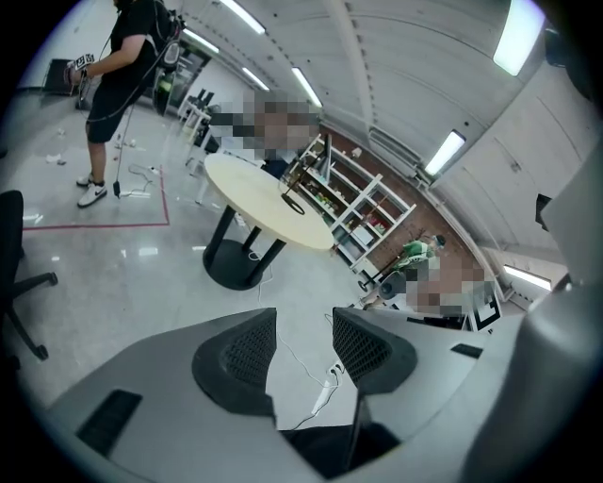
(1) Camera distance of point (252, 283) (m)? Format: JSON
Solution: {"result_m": 1.13}
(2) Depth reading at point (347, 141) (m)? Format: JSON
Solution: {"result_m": 3.58}
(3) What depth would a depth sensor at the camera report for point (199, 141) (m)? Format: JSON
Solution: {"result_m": 1.55}
